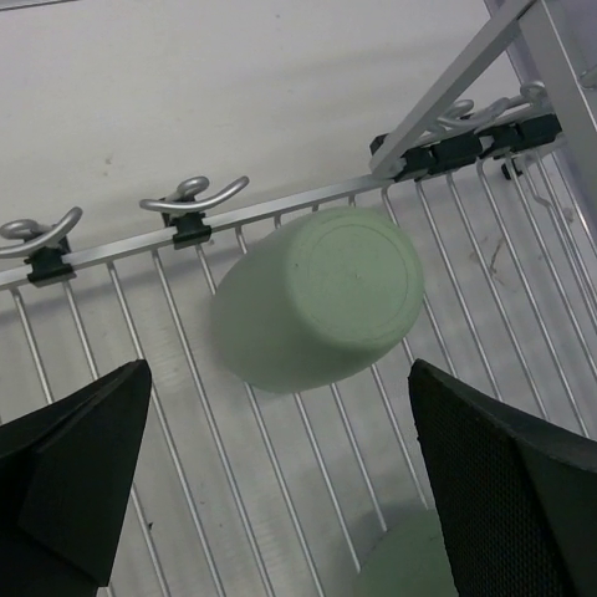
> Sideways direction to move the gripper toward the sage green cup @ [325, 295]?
right
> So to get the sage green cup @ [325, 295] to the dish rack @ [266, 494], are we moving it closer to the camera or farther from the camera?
farther
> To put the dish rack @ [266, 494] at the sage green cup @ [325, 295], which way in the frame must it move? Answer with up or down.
up
